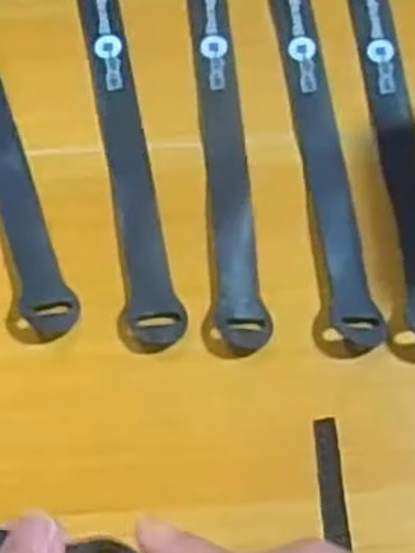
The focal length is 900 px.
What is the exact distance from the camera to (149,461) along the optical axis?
0.382 meters

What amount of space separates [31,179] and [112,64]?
7.9 cm

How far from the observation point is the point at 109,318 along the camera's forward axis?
0.404 meters

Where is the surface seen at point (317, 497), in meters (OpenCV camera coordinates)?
(0.047, 0.094, 0.376)

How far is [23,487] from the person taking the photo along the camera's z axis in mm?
372

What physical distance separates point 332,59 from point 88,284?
175 mm

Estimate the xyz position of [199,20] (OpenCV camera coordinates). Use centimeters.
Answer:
(-0.5, -13.0, 48.2)

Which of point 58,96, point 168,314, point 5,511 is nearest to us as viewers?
point 5,511

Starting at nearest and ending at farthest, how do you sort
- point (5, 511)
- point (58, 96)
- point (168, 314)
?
point (5, 511)
point (168, 314)
point (58, 96)

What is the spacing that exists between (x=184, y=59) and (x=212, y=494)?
0.730 feet

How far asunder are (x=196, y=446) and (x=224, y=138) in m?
0.156

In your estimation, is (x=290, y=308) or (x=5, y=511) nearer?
(x=5, y=511)

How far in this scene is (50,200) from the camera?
0.428 m

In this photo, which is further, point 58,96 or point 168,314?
point 58,96

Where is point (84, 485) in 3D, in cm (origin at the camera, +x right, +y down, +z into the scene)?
(-5.3, 9.0, 37.7)

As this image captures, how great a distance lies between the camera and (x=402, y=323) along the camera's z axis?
0.408 m

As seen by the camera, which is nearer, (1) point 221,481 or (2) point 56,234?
(1) point 221,481

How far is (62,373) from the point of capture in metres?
0.395

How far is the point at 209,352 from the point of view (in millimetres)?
401

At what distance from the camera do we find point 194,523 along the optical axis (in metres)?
0.372

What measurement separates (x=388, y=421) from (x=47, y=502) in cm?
15.3

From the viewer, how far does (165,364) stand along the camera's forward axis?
15.70 inches

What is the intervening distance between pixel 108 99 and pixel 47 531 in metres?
0.273
